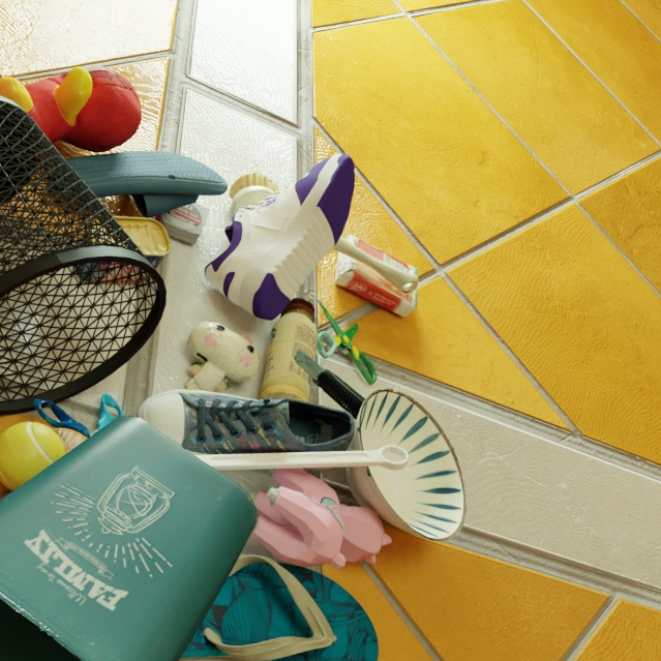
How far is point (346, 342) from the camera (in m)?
1.164
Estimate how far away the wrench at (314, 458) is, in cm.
93.8
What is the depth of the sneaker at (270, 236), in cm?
115.1
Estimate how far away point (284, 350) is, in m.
1.068
